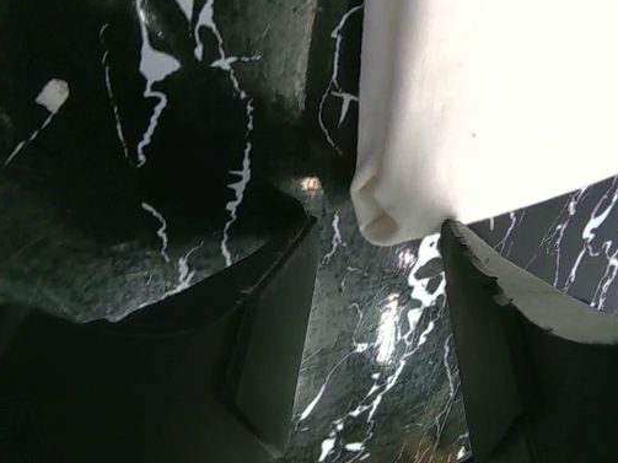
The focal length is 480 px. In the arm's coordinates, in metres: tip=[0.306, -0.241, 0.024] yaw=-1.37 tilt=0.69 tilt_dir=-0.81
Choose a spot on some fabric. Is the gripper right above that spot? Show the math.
Fabric: at (548, 11)
Where the gripper would land: (360, 220)
Gap right in the image ~ 0.067 m
Gap up in the image ~ 0.060 m
Image right, in the arm's axes = (cos(yaw), sin(yaw)) = (cos(-1.37), sin(-1.37)) = (0.199, -0.980)
Image up, in the arm's axes = (-sin(yaw), cos(yaw)) = (0.980, 0.199)
Move = gap right * image right + gap up * image up = 0.067 * (0.199, -0.980) + 0.060 * (0.980, 0.199) = (0.072, -0.054) m
New position = tip + move = (0.306, -0.241) + (0.072, -0.054) = (0.378, -0.295) m
Distance to move = sqrt(0.072**2 + (-0.054)**2) = 0.090 m
Lined up (within 0.02 m)? 0.090 >= 0.02, so no
